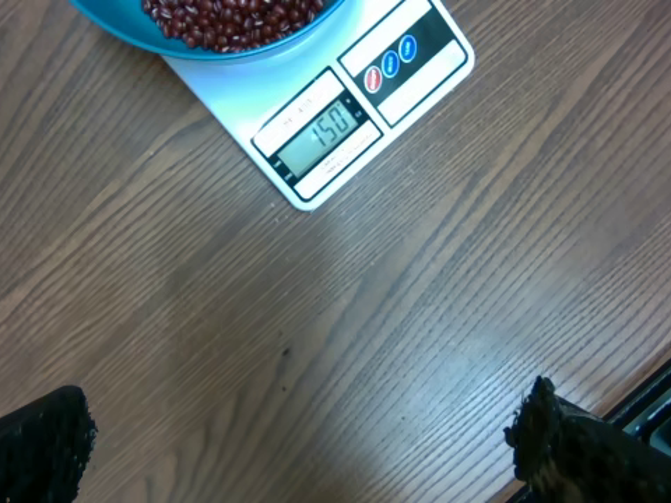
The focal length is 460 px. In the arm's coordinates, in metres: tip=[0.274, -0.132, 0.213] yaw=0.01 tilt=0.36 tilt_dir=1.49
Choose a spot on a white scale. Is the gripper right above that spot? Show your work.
White scale: pixel (319, 99)
Where the gripper would land: (301, 269)
Gap right in the image ≈ 0.011 m
Gap up in the image ≈ 0.111 m
Image right, in the arm's axes = (cos(yaw), sin(yaw)) = (cos(0.01), sin(0.01)) = (1.000, 0.010)
Image up, in the arm's axes = (-sin(yaw), cos(yaw)) = (-0.010, 1.000)
Move = gap right × image right + gap up × image up = 0.011 × (1.000, 0.010) + 0.111 × (-0.010, 1.000) = (0.010, 0.111) m
Target = tip + move = (0.274, -0.132) + (0.010, 0.111) = (0.284, -0.021) m
Length of the move = √(0.010² + 0.111²) = 0.111 m
Lined up (within 0.02 m)? 0.111 ≥ 0.02, so no
